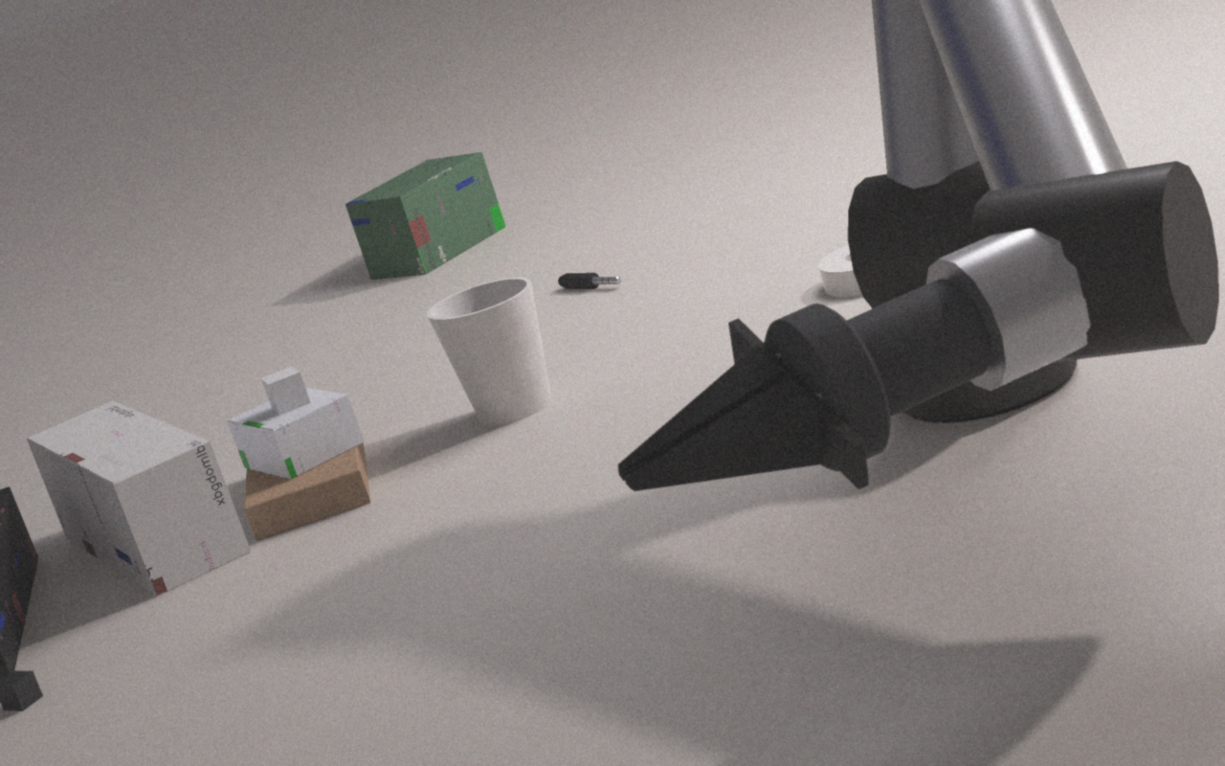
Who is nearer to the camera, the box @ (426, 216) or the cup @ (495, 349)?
The cup.
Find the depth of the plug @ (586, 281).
5.9 feet.
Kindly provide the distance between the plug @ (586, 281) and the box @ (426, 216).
0.9 feet.
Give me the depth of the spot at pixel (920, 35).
4.2 feet.
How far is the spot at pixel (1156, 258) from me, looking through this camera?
3.2 feet.
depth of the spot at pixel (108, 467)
4.7 feet.
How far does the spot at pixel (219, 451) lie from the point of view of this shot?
5.5 feet.
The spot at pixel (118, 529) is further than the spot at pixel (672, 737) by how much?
1.3 feet.
